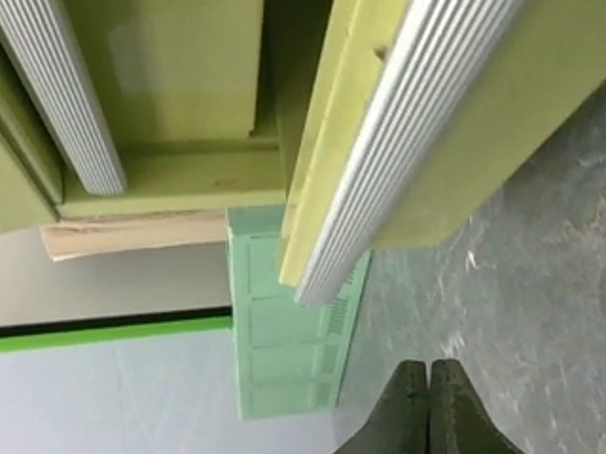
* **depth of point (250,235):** 493 millimeters.
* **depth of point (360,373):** 621 millimeters.
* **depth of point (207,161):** 286 millimeters.
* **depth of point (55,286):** 594 millimeters.
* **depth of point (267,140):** 286 millimeters.
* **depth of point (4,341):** 582 millimeters.
